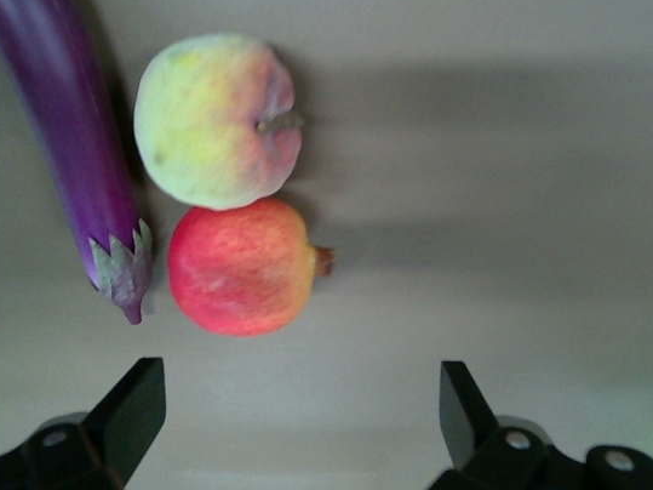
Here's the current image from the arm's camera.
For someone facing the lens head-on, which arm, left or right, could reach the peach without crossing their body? right
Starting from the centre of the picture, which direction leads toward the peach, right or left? left
